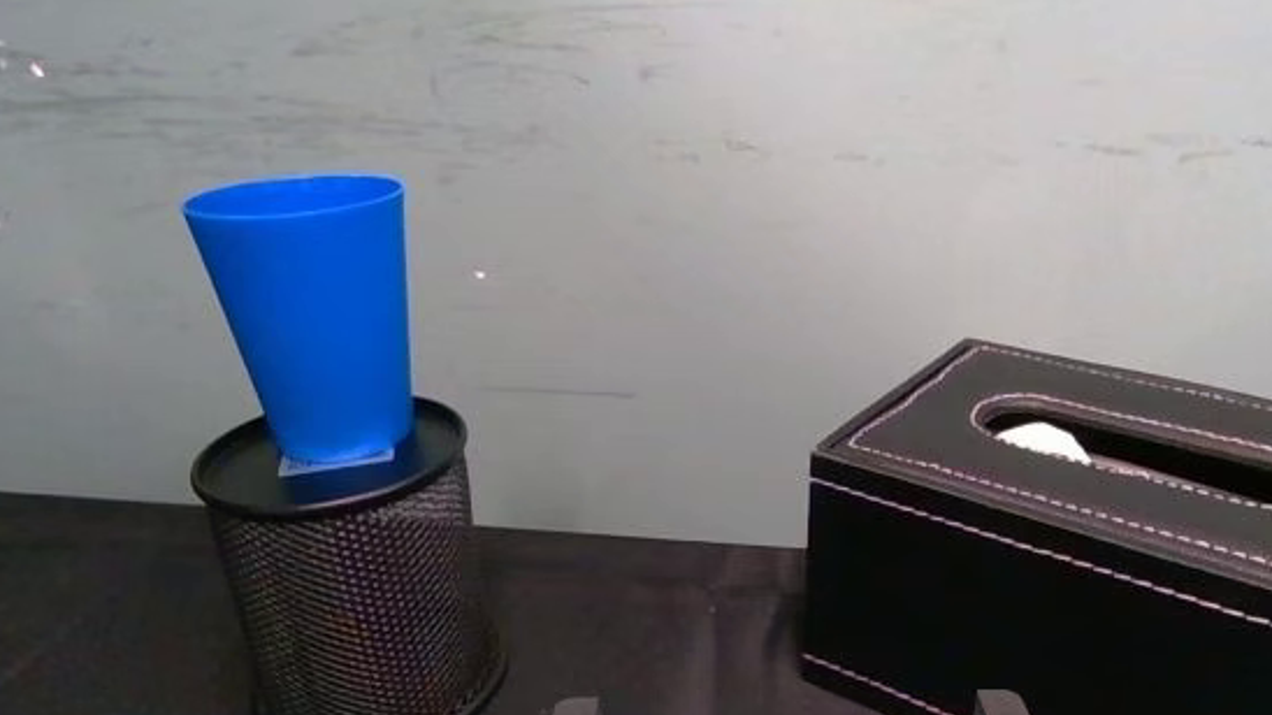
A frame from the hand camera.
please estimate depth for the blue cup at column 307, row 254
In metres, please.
About 0.254 m
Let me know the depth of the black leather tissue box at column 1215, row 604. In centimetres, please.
About 22.9 cm
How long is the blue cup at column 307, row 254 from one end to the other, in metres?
About 0.093 m
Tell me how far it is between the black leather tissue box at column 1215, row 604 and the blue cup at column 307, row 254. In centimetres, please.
About 25.8 cm
